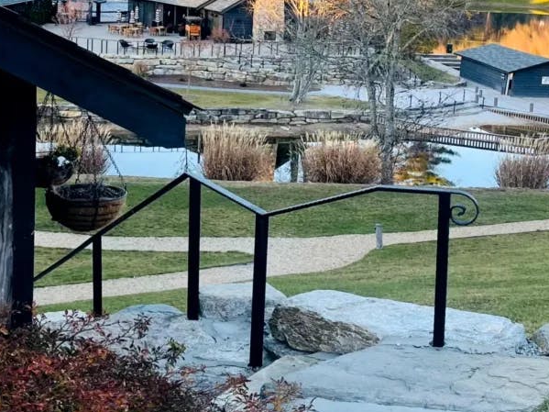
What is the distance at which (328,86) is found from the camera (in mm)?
43720

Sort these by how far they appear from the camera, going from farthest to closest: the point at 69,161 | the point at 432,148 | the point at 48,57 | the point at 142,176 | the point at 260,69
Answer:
the point at 260,69 > the point at 432,148 > the point at 142,176 > the point at 69,161 > the point at 48,57

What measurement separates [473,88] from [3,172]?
44.4 metres

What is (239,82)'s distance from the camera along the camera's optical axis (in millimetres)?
41725

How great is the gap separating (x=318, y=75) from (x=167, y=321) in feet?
120

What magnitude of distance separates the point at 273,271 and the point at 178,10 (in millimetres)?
43909

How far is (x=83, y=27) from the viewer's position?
55.6m

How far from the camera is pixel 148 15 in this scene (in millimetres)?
56436

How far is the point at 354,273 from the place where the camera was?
12894 millimetres

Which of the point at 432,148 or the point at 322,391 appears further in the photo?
the point at 432,148

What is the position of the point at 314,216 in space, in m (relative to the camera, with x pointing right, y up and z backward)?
(0.69, -0.17, -17.21)

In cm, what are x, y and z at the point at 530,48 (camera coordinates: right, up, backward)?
(1614, 995, -6237)

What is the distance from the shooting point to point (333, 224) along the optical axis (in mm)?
16644

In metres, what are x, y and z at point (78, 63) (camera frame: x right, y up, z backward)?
(-0.76, 0.56, -3.93)

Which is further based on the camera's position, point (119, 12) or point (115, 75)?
point (119, 12)

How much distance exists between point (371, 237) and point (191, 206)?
33.8 feet

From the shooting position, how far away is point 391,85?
24341 millimetres

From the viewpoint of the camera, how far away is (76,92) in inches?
155

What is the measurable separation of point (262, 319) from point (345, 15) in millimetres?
32416

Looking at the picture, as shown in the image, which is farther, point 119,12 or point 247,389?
point 119,12

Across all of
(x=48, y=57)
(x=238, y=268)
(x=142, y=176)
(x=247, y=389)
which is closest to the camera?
(x=48, y=57)

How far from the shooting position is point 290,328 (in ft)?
20.1

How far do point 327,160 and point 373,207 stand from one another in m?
3.69
